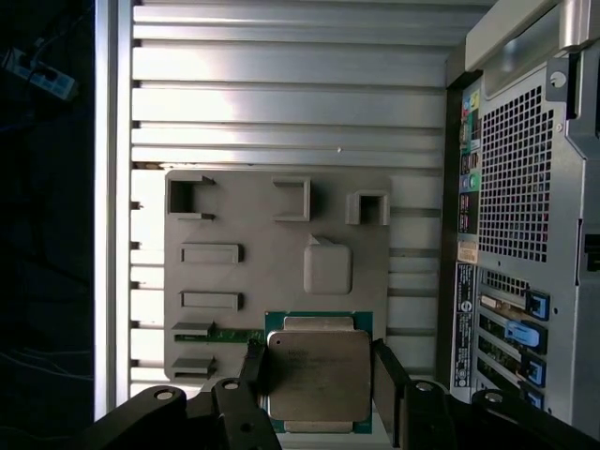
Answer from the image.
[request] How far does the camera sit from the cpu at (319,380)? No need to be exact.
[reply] 6 in
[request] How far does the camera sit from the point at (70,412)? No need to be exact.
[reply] 49 in
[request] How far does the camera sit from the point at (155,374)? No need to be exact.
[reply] 15 in
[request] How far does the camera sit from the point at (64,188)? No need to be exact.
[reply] 47 in
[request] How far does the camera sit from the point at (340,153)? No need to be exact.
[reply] 14 in
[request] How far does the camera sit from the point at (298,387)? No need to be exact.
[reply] 6 in
